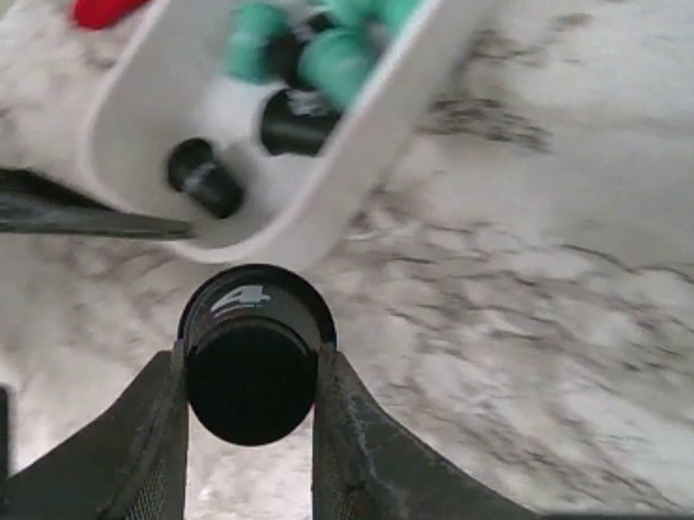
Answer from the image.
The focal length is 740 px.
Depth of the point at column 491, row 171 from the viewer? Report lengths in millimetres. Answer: Depth: 361 millimetres.
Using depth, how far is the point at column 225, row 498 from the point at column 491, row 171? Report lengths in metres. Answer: Approximately 0.205 metres.
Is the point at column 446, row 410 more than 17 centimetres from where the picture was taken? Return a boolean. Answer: True
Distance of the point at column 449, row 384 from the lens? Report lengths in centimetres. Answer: 33.3 centimetres.
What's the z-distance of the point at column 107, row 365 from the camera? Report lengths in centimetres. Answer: Close to 41.7 centimetres.
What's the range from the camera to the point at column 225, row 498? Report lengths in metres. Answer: Estimated at 0.357 metres.
